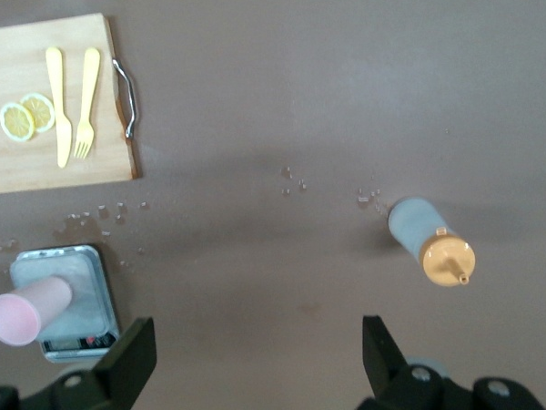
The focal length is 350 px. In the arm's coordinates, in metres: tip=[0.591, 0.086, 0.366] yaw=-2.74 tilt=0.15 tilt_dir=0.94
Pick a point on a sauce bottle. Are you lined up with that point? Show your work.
Sauce bottle: pixel (417, 229)
Spot straight below the gripper: (306, 184)
Error right in the image ~ 0.140 m
Error up in the image ~ -0.038 m
Image right, in the arm's axes = (cos(yaw), sin(yaw)) = (cos(-2.74), sin(-2.74)) = (-0.920, -0.391)
Image up, in the arm's axes = (-sin(yaw), cos(yaw)) = (0.391, -0.920)
Move = error right * image right + error up * image up = 0.140 * (-0.920, -0.391) + (-0.038) * (0.391, -0.920) = (-0.144, -0.020) m
Target = tip + move = (0.591, 0.086) + (-0.144, -0.020) = (0.447, 0.066) m
Distance to move = sqrt((-0.144)**2 + (-0.020)**2) = 0.145 m
Lined up (within 0.02 m)? 0.145 >= 0.02, so no
